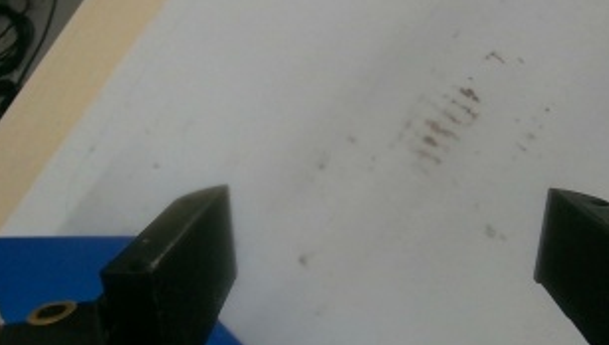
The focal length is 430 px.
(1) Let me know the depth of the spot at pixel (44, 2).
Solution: 1434 mm
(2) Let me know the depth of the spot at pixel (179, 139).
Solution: 383 mm
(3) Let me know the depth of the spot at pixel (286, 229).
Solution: 345 mm
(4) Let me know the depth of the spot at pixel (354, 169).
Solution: 335 mm
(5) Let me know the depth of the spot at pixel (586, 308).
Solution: 80 mm
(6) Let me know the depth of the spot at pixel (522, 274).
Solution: 290 mm
